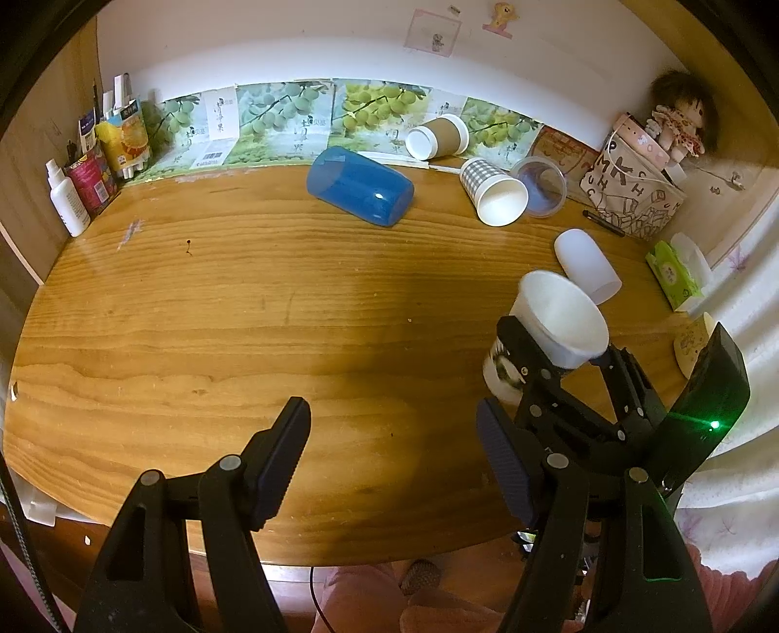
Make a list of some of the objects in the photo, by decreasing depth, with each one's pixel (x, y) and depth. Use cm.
1. brown paper cup: [447, 134]; 36.9 cm
2. clear plastic cup: [545, 183]; 36.6 cm
3. checkered paper cup: [499, 198]; 33.3 cm
4. white plastic cup: [583, 261]; 29.5 cm
5. blue plastic cup: [375, 193]; 27.6 cm

